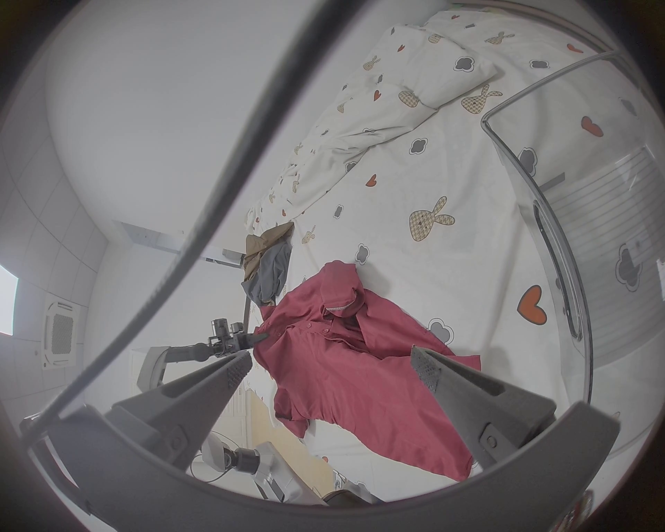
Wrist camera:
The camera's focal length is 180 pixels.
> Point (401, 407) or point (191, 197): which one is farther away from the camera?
Point (191, 197).
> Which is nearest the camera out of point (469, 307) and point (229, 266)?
Point (469, 307).
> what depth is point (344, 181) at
About 54.4 cm.
